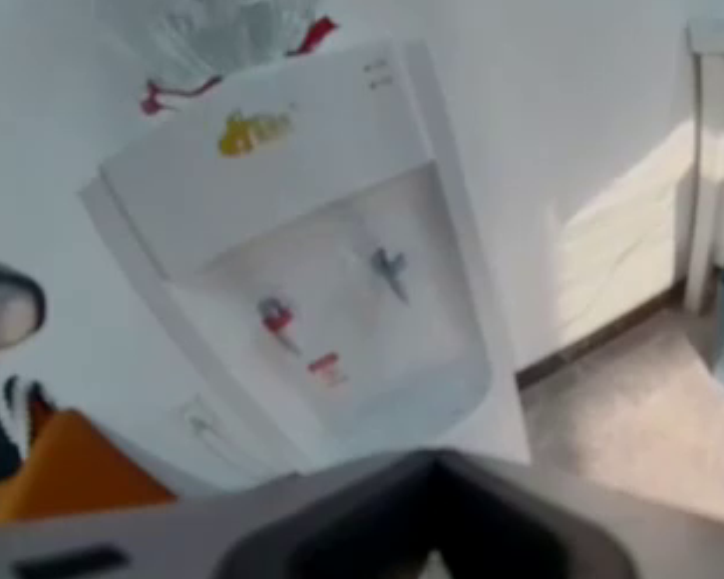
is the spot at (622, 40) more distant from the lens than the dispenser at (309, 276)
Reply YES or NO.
YES.
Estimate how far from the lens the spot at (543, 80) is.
50.9 centimeters.
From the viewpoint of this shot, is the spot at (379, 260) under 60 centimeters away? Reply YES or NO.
YES.
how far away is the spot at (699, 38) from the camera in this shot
44.0 centimeters.
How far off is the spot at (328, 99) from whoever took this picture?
24.1 centimeters.
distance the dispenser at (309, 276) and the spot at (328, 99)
15.8 centimeters.
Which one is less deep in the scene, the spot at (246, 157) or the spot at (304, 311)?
The spot at (246, 157).
